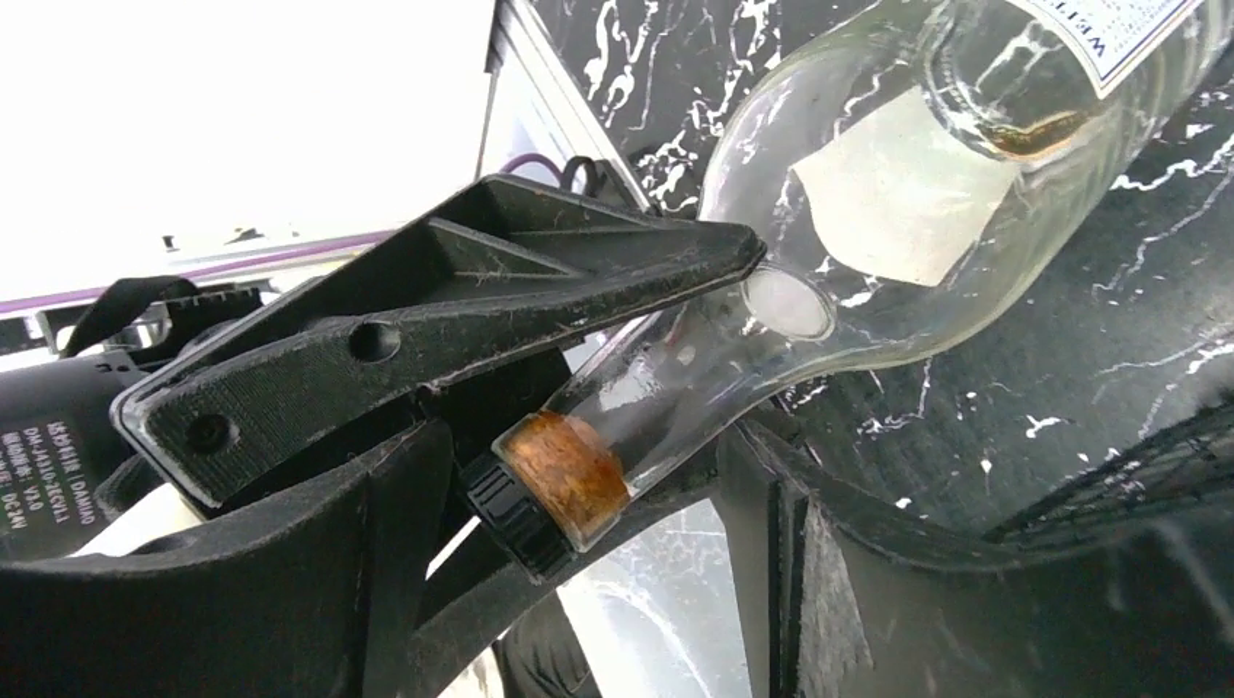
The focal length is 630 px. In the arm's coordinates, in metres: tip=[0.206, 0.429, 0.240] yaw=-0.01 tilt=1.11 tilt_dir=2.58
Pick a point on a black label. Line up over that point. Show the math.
Black label: at (53, 519)
Where the gripper would land: (1056, 295)
Offset right in the picture ≈ -0.073 m
Offset up in the picture ≈ -0.027 m
Picture right, in the arm's axes = (cos(yaw), sin(yaw)) = (cos(-0.01), sin(-0.01)) = (1.000, -0.010)
Picture up, in the arm's axes = (-sin(yaw), cos(yaw)) = (0.010, 1.000)
Move = offset right × picture right + offset up × picture up = -0.073 × (1.000, -0.010) + (-0.027) × (0.010, 1.000) = (-0.073, -0.026) m
Target = tip + move = (0.206, 0.429) + (-0.073, -0.026) = (0.133, 0.403) m
Length of the move = √((-0.073)² + (-0.026)²) = 0.077 m
Lined up to begin with (within 0.02 m)? 0.077 ≥ 0.02, so no
